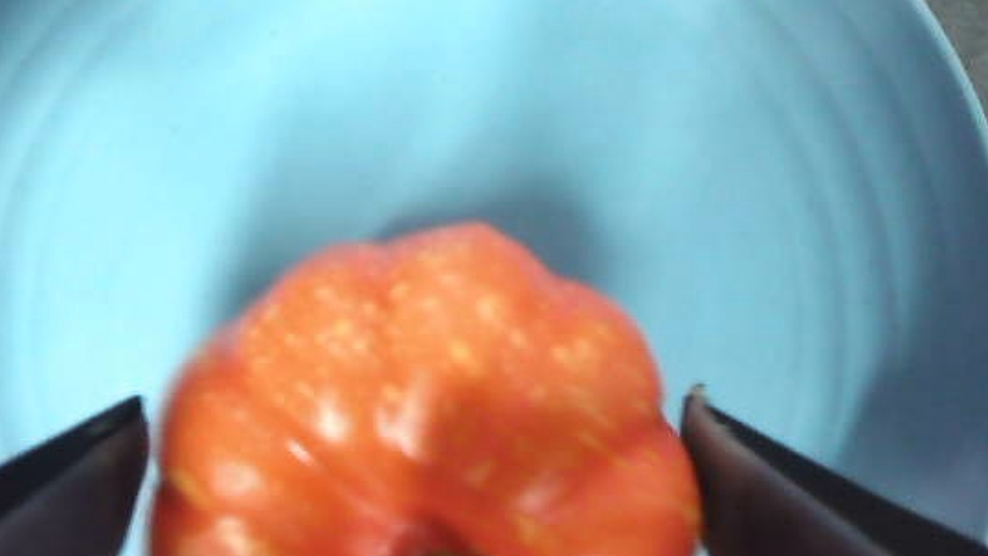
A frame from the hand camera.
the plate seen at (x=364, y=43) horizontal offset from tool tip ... left by 0.01 meters
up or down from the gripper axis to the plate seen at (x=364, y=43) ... up
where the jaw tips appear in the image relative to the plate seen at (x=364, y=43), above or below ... below
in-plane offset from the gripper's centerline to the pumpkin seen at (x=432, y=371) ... right by 0.00 meters, up by 0.02 meters
